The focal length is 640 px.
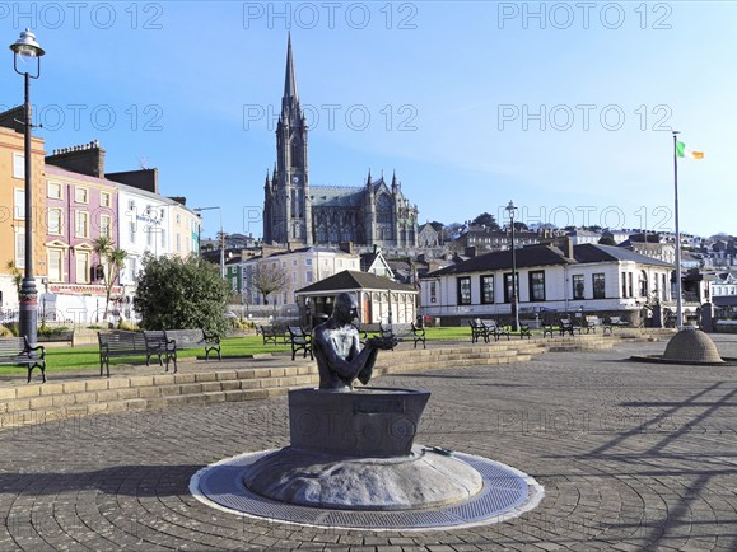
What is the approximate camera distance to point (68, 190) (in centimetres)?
4657

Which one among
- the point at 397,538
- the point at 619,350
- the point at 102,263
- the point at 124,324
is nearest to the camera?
the point at 397,538

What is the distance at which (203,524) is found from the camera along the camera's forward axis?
5.18m

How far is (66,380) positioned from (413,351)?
10.2 m

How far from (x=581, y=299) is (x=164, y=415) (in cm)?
4377

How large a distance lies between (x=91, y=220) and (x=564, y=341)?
36.4 metres

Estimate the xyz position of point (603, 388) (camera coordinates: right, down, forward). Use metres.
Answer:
(5.32, 2.54, 14.56)

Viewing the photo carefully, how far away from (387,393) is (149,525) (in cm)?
235

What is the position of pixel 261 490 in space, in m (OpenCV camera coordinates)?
(-0.99, 2.00, 5.99)

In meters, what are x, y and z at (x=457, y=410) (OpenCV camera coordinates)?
(1.59, 2.39, 11.47)

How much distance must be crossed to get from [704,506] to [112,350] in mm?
12353

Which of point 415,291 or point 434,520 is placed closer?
point 434,520

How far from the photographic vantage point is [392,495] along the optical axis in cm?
565

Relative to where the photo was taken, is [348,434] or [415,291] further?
[415,291]

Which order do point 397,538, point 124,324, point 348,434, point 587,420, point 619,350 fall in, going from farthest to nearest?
point 124,324 → point 619,350 → point 587,420 → point 348,434 → point 397,538

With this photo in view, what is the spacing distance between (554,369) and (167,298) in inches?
515

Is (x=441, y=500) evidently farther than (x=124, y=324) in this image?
No

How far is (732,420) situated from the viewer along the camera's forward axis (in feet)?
34.3

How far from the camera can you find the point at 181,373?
13965mm

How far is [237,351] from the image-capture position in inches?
851

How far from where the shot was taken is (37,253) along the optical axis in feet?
135

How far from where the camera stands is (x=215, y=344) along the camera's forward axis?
59.8ft

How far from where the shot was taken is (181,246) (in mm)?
57640
